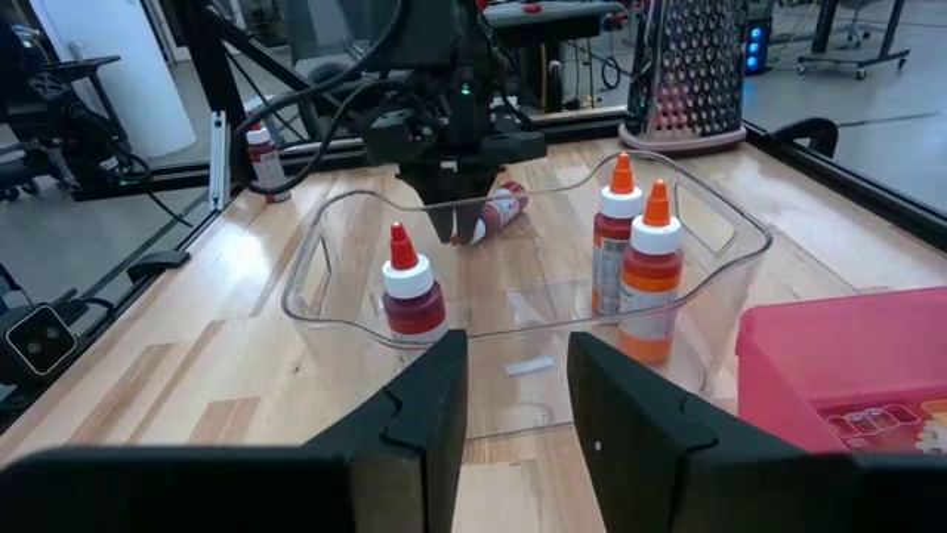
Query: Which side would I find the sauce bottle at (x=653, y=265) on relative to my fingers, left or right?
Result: Right
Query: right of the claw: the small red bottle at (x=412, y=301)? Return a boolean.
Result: False
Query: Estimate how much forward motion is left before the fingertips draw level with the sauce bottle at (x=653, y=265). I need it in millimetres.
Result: Roughly 165 mm
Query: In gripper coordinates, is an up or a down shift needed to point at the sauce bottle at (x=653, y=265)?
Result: Down
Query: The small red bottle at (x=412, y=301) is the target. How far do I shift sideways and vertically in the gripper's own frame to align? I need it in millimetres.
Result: Left: 44 mm; down: 51 mm
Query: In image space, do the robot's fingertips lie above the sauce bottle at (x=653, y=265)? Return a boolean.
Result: False
